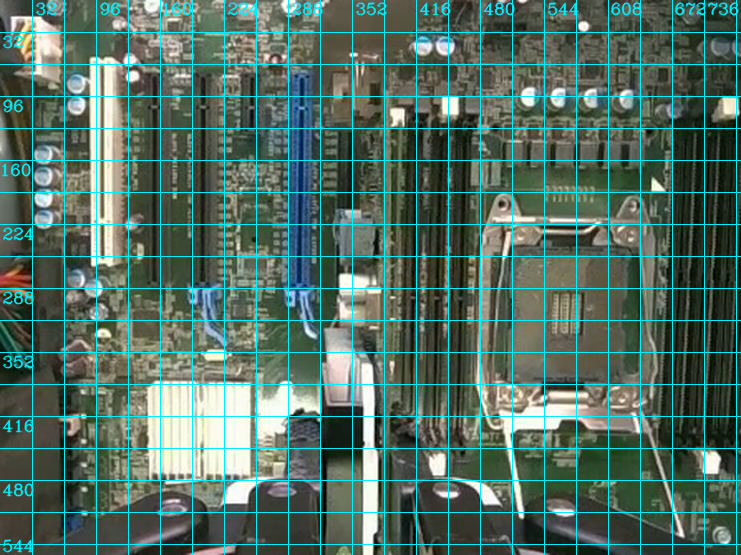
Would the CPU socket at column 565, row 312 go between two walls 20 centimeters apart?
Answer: Yep.
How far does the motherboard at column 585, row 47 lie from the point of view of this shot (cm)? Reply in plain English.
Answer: Roughly 27.6 centimeters.
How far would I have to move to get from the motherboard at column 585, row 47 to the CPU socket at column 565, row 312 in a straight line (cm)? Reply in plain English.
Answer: Roughly 11.4 centimeters.
